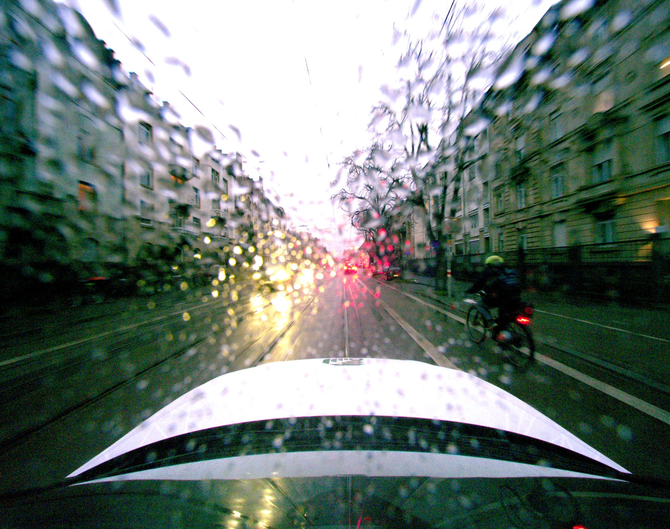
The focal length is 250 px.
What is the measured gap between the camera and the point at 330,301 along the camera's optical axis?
10.6 metres

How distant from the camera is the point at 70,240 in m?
13.9

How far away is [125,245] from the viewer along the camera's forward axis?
19486mm

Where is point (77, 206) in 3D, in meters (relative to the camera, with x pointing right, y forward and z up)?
(-14.90, 14.26, 3.19)

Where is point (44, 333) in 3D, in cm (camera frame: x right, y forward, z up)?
(-788, 668, -186)

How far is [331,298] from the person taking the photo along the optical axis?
11.4 m

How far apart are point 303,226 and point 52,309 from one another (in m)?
38.4

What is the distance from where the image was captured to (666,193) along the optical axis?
11522 millimetres

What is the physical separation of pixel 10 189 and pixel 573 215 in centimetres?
3037

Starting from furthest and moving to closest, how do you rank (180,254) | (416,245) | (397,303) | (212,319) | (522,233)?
(416,245), (180,254), (522,233), (397,303), (212,319)

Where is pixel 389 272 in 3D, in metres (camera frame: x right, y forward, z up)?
(4.73, 23.74, -0.87)

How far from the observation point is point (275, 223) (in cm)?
6008

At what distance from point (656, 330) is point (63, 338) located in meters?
13.1

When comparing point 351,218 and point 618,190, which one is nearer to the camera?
point 618,190

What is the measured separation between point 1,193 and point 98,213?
22.4ft

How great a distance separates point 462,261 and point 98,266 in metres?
23.6

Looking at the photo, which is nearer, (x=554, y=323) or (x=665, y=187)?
(x=554, y=323)

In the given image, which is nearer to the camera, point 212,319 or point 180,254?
point 212,319

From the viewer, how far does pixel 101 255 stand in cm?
1771

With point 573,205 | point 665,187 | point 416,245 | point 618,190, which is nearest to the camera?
point 665,187

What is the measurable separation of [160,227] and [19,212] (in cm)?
1197

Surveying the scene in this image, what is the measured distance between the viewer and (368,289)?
15.2m

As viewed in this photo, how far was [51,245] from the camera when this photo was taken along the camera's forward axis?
14210 millimetres
